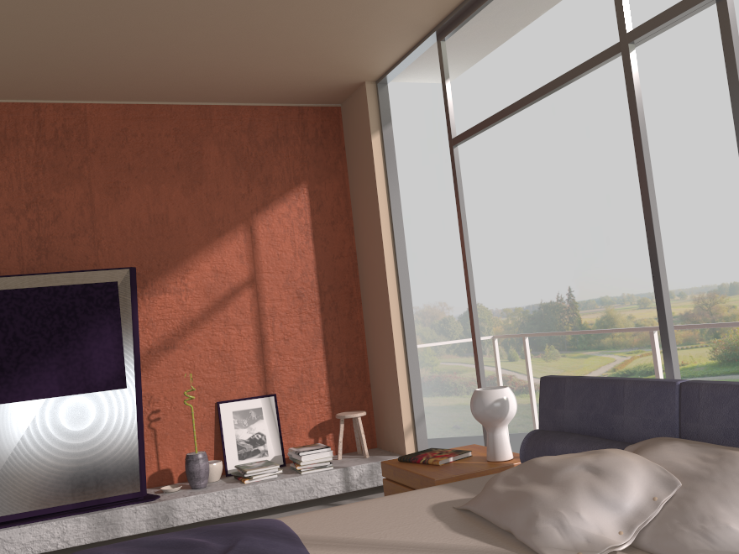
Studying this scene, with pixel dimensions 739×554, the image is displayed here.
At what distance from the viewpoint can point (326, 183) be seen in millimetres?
6191

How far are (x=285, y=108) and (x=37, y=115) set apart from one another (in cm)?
188

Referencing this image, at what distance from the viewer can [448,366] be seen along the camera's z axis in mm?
22648

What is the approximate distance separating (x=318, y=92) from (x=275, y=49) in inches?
40.3

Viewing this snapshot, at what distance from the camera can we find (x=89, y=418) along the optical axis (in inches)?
194

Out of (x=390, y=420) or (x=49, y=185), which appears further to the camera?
(x=390, y=420)

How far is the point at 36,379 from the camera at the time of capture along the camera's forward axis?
485cm

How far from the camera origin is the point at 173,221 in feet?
18.7

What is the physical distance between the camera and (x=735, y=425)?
92.3 inches

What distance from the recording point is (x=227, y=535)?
2.60 metres

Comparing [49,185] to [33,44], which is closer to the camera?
[33,44]

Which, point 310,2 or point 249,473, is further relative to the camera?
point 249,473

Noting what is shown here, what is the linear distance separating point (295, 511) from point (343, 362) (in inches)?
49.6

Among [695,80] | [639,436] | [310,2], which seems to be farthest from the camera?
[695,80]

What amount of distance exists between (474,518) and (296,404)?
11.4ft

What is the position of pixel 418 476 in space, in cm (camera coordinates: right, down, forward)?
(23, 92, 344)

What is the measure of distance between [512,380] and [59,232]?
18.2 metres

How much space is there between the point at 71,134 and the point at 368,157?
7.26ft

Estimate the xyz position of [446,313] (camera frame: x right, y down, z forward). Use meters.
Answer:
(2.35, 1.11, 22.73)

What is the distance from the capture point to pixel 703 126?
20656 millimetres

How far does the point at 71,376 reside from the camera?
493cm

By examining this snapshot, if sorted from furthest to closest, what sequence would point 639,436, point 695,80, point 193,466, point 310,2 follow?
point 695,80 → point 193,466 → point 310,2 → point 639,436

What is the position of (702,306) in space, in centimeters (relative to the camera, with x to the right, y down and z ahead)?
(921, 82, 2053)
